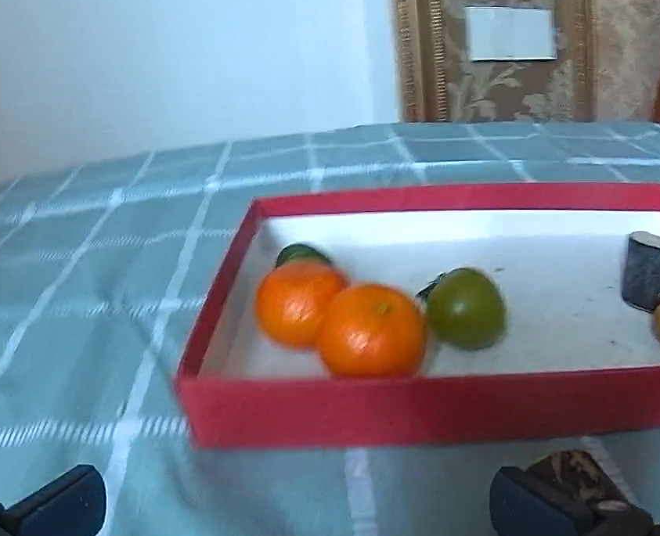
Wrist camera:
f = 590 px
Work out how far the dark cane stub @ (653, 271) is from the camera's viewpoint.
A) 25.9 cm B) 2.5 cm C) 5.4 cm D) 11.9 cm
A) 25.9 cm
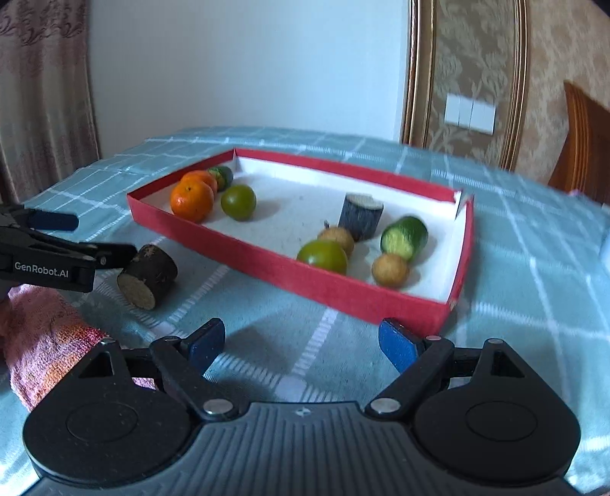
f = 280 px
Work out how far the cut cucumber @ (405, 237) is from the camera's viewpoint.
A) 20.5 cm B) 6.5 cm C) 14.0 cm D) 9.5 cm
A) 20.5 cm
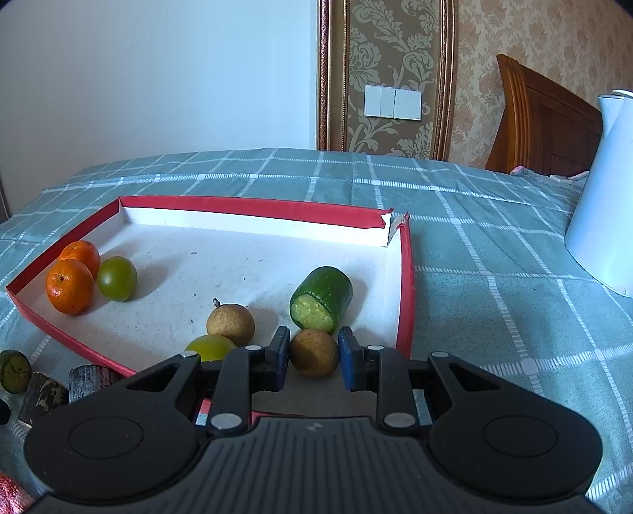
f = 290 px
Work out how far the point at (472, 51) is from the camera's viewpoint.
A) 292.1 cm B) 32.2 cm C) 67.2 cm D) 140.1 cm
C) 67.2 cm
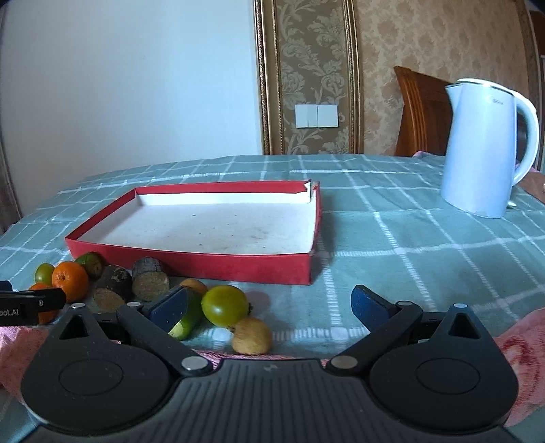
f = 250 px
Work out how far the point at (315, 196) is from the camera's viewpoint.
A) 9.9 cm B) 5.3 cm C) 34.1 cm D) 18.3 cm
C) 34.1 cm
